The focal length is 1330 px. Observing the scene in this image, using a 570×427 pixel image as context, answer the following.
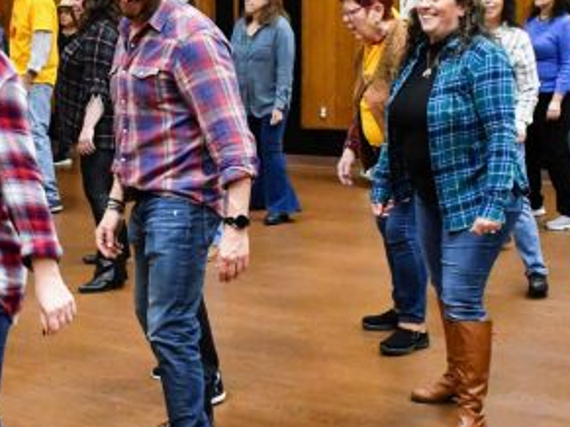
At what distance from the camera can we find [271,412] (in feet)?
15.2

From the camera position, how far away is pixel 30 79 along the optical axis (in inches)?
347

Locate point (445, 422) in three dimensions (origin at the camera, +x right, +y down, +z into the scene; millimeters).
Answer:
(547, 710, 4518)

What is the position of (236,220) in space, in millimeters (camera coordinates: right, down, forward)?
(-125, 18, 3411)

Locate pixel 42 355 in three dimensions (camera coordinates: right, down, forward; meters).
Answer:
(-0.99, 0.58, 5.41)

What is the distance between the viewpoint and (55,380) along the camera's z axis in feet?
16.5

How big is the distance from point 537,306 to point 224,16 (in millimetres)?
6680

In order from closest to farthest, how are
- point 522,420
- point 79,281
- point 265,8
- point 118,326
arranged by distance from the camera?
point 522,420, point 118,326, point 79,281, point 265,8

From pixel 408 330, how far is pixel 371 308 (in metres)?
0.79

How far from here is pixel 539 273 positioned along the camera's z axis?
6431mm

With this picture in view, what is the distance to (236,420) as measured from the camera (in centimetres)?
455

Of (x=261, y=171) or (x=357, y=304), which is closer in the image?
(x=357, y=304)

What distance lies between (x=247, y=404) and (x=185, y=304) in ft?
4.30

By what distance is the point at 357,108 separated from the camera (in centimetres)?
570

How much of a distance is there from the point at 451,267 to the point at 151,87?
116cm

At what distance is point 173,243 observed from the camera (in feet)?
11.5

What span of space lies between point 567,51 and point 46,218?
669 cm

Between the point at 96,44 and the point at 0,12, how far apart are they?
7.37 metres

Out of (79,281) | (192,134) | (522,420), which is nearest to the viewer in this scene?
(192,134)

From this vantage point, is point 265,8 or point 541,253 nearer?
point 541,253

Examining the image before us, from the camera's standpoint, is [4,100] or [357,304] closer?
[4,100]

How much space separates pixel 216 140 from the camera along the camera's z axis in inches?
136

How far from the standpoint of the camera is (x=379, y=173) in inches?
179
